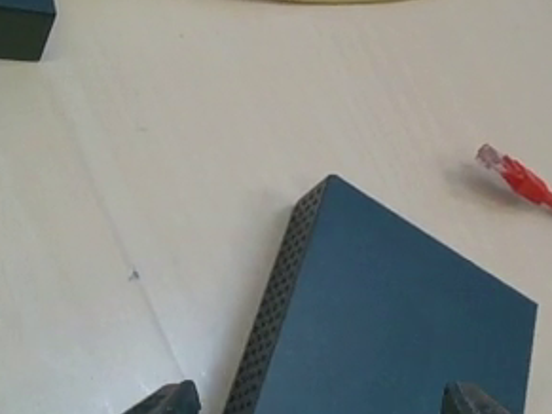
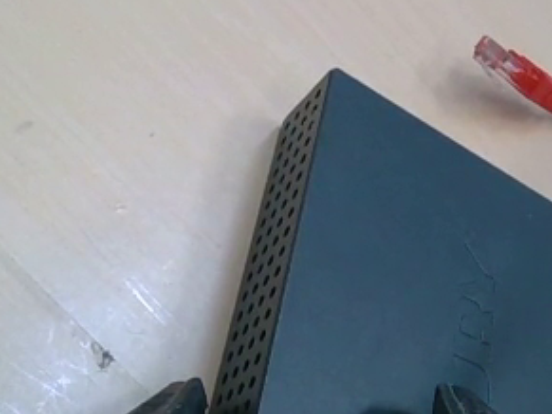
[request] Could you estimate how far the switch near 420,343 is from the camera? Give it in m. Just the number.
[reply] 0.155
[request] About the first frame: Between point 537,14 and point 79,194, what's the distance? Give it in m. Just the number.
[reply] 0.283
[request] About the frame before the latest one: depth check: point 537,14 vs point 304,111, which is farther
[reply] point 537,14
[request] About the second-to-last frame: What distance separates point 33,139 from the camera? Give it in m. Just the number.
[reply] 0.235
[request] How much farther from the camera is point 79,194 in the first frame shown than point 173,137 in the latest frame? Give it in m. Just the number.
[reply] 0.053
